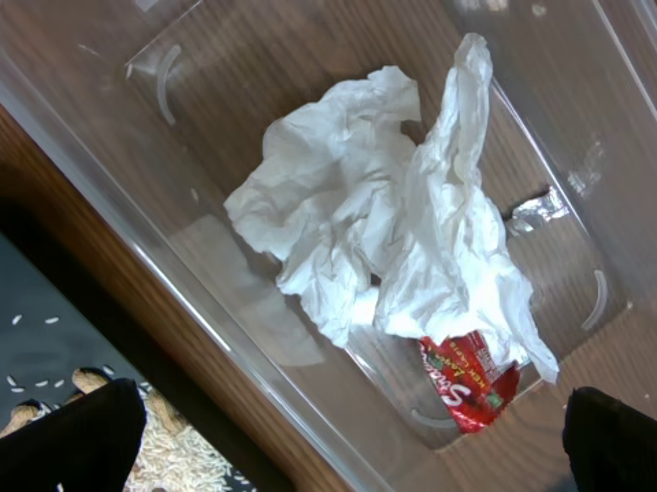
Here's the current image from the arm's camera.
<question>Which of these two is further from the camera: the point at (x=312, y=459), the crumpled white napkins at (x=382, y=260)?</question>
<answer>the point at (x=312, y=459)</answer>
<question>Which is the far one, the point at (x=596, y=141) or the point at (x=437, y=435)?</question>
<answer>the point at (x=437, y=435)</answer>
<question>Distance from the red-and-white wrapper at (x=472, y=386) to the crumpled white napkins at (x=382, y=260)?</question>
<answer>8.0 cm</answer>
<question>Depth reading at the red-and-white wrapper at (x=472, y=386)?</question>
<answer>21.4 cm</answer>
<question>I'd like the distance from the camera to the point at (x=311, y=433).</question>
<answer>16.6 cm</answer>
